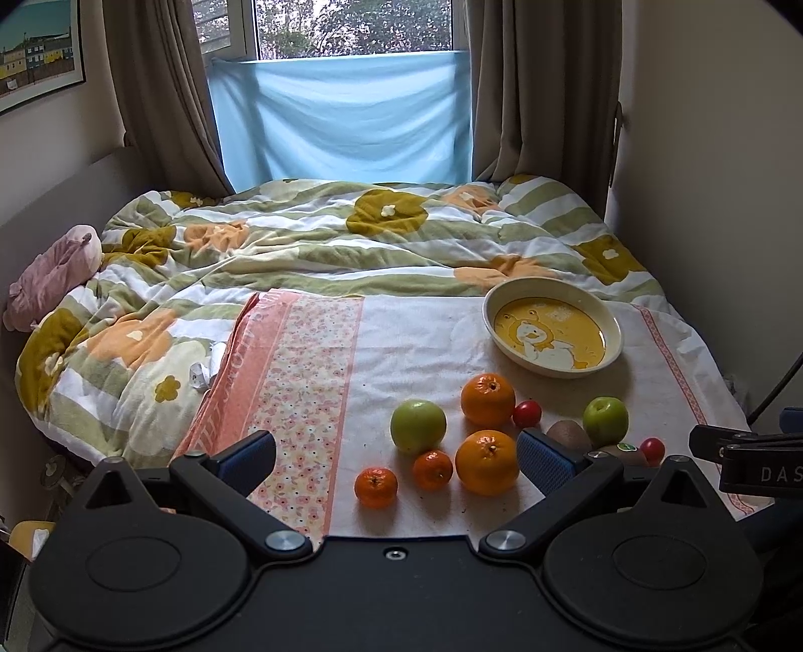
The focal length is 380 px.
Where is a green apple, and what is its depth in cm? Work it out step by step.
Position in the image: (416, 422)
Opposite edges: (390, 427), (446, 427)
Apparent size = 446 − 390 = 56 px
Real size ≈ 5.4 cm
Depth = focal length × real size ÷ apparent size = 380 × 5.4 ÷ 56 = 36.6 cm
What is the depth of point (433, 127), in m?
1.427
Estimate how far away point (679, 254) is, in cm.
93.6
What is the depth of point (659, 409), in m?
0.383
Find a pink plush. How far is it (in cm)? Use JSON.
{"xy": [82, 252], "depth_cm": 78.4}
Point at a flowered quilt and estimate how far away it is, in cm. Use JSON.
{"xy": [104, 372], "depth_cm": 66.2}
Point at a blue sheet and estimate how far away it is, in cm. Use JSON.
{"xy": [372, 118], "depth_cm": 140.5}
